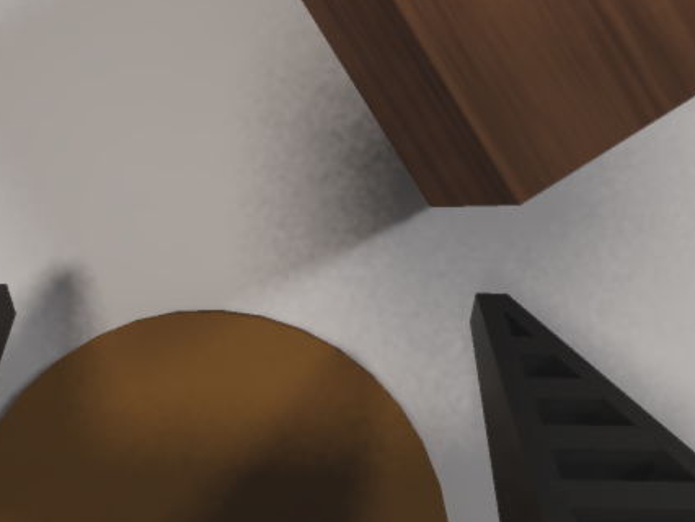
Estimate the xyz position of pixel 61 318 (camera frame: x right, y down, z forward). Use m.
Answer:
(-0.051, 0.010, 0.137)

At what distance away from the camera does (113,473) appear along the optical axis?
13.5cm

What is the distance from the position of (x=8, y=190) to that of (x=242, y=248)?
0.139ft

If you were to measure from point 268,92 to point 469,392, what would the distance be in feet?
0.21

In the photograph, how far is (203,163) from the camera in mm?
136

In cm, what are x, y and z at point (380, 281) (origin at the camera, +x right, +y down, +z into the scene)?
(0.6, 0.4, 13.8)

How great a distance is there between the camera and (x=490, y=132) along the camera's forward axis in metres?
0.08

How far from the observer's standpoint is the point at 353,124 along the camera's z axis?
0.14m

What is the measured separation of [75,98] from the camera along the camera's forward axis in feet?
0.44

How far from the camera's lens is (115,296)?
0.14 metres

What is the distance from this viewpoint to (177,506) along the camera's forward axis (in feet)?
0.45

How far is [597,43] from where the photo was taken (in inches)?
2.99
